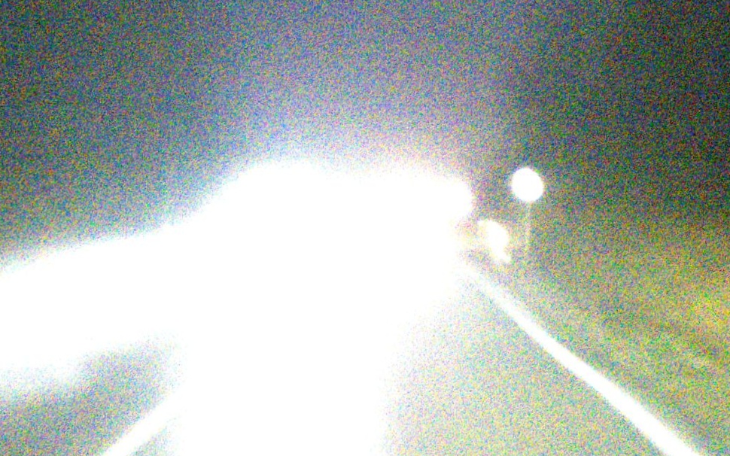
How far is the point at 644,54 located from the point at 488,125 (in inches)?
337

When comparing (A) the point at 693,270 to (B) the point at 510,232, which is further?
(B) the point at 510,232

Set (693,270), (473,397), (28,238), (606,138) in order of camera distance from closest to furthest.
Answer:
(473,397), (693,270), (28,238), (606,138)

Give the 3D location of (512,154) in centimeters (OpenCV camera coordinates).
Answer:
(438, -209, 3597)

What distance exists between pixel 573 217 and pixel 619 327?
18715 mm

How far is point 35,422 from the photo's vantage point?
8.97 m

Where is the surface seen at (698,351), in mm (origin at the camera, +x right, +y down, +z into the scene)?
(4085, 1443, 14703)

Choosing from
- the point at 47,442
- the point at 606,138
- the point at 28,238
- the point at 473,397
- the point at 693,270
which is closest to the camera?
the point at 47,442

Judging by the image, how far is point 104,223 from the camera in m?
40.6

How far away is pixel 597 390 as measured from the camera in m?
10.8

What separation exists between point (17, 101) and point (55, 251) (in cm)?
577

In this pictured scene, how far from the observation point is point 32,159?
3680 cm

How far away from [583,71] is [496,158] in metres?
3.53

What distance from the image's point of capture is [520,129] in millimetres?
35887

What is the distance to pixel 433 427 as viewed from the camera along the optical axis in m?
8.87

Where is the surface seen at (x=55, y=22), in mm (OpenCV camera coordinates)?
(-10511, -6651, 42024)

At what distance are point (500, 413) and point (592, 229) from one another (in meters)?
26.8

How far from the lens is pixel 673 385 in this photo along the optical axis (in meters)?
11.2

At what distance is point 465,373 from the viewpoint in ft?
39.0

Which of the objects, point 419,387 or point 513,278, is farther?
point 513,278

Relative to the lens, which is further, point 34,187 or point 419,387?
point 34,187

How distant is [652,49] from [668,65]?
0.77 metres

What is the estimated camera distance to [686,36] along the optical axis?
39370 mm
